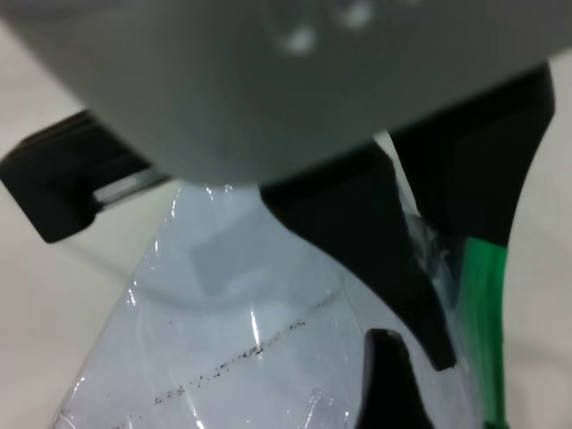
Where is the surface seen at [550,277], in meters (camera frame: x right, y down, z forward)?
(0.135, 0.029, 0.274)

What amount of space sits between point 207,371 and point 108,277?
70 millimetres

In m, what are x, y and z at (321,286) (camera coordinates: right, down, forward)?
(0.020, 0.034, 0.276)

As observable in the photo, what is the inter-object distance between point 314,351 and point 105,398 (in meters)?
0.10

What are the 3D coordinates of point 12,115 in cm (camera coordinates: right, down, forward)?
(-14.9, -5.8, 30.5)

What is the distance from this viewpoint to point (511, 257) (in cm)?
27.7

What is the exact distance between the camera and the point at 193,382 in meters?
0.27

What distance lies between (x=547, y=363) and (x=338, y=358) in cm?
10.0

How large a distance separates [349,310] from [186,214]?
0.10m

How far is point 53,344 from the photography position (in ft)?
0.90

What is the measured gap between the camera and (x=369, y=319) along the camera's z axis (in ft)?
0.89

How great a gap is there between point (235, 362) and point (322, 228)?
18.2cm

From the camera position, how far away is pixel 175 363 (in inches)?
10.61

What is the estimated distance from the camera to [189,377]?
268 mm

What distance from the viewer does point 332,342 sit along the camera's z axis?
0.883 ft

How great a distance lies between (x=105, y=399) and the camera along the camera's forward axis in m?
0.27

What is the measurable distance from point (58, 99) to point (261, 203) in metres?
0.13

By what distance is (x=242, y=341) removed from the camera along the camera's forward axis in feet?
0.89
